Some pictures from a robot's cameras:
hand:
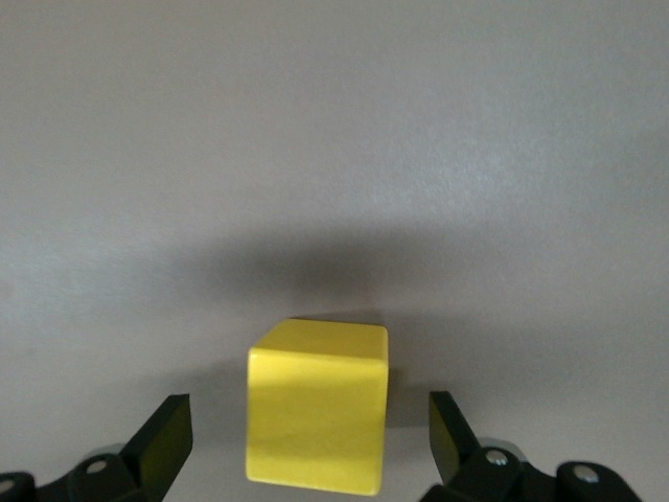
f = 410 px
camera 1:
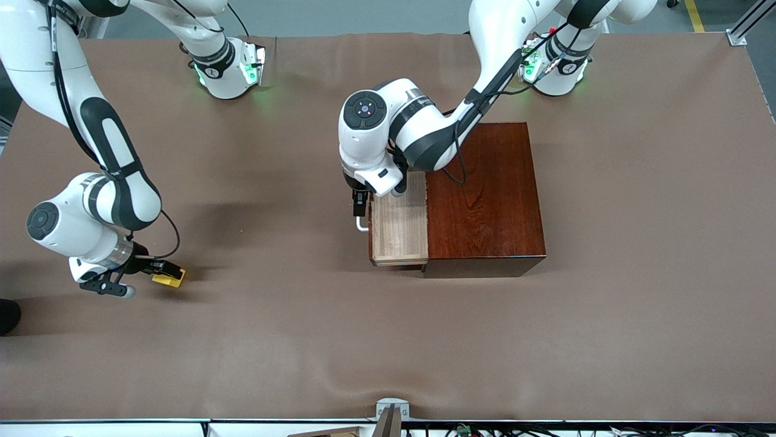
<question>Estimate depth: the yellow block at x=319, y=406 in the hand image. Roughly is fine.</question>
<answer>15 cm</answer>
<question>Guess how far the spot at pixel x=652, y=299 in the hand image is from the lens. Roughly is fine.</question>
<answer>17 cm</answer>
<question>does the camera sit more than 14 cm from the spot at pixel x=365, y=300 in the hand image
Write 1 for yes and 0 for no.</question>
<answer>1</answer>
